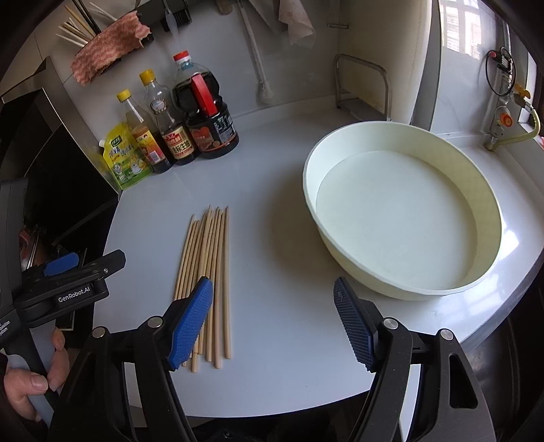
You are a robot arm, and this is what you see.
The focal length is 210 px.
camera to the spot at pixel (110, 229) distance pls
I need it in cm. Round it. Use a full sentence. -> From the viewpoint of this photo, the spot at pixel (110, 229) is 41 cm away.
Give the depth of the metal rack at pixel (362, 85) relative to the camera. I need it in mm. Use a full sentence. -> The distance from the camera to the metal rack at pixel (362, 85) is 335 mm.
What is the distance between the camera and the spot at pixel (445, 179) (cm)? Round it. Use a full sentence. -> Seen from the camera, the spot at pixel (445, 179) lies at a depth of 26 cm.
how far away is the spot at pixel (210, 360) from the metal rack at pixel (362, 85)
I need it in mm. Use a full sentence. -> The metal rack at pixel (362, 85) and the spot at pixel (210, 360) are 555 mm apart.
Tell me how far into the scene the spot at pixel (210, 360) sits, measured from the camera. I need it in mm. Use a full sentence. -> The spot at pixel (210, 360) has a depth from the camera of 216 mm.
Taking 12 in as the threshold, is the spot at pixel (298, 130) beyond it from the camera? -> yes
